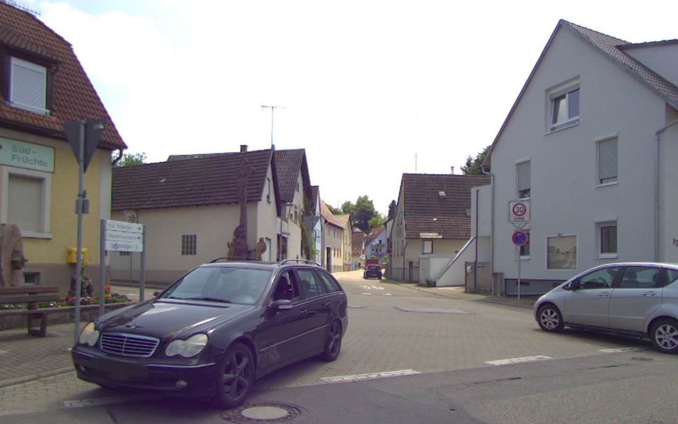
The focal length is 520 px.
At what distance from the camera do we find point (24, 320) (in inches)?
324

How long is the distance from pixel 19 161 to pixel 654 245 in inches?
795

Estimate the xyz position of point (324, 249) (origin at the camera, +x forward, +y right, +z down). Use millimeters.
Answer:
(78295, -2262, 5415)

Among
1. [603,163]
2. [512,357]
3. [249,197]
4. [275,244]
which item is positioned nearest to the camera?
[512,357]

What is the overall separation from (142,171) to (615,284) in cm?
2582

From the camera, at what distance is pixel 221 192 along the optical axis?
81.8 ft

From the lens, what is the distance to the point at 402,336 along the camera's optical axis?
9.74 metres

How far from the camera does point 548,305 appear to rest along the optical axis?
38.9 feet

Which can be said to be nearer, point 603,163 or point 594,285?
point 594,285

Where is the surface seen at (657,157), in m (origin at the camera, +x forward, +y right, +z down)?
(18.51, 10.75, -1.74)

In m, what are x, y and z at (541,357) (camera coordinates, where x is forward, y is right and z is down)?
(8.15, 3.14, 2.18)

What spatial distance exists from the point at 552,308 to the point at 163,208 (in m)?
20.4

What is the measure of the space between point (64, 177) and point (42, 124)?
5.26ft

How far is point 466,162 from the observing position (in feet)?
215

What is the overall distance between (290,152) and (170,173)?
18097 millimetres

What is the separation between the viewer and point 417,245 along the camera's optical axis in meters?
44.5

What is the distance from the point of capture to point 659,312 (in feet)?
31.9

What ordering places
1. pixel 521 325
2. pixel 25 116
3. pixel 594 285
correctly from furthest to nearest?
pixel 25 116 → pixel 521 325 → pixel 594 285

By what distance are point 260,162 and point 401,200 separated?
22.6m

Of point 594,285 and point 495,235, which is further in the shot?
point 495,235

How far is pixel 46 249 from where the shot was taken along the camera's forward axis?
570 inches

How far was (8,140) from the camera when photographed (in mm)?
13805
